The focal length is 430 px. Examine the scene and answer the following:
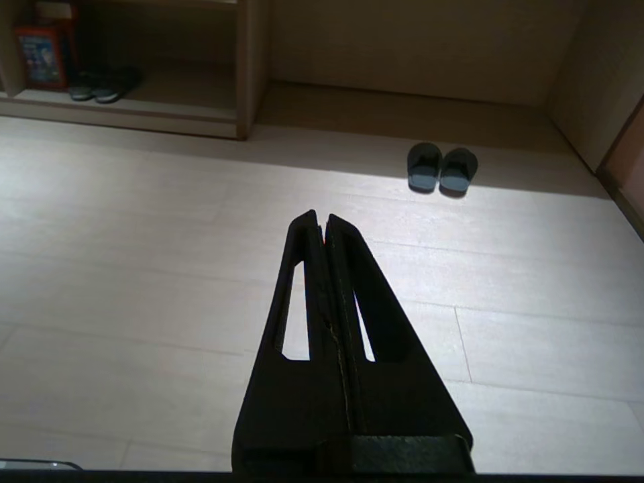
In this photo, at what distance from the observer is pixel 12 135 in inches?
53.33

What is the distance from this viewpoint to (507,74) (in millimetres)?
1799

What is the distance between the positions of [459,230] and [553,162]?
0.59 metres

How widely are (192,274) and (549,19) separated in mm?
1611

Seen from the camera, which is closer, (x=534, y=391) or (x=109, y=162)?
(x=534, y=391)

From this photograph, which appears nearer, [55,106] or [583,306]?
[583,306]

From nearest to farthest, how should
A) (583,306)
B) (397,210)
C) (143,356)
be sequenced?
(143,356) < (583,306) < (397,210)

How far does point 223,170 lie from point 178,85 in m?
0.50

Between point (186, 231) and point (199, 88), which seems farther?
point (199, 88)

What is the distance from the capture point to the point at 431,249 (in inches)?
45.34

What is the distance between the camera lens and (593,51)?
1.57 m

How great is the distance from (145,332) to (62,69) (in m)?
1.12

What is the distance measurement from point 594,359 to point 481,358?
0.24 metres

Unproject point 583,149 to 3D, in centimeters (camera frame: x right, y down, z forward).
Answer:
(90.8, -32.2, 157.2)

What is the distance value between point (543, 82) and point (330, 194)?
113.4 cm

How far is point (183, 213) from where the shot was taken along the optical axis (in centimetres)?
115.1

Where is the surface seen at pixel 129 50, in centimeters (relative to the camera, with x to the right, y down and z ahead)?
(-81.3, -80.8, 176.7)

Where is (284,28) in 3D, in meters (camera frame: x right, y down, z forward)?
(-0.154, -0.854, 1.725)

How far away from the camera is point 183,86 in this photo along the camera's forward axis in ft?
5.16

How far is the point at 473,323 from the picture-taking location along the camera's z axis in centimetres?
98.2

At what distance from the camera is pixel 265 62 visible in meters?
1.67

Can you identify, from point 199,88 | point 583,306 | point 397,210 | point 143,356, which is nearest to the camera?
point 143,356

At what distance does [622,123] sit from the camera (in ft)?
4.58
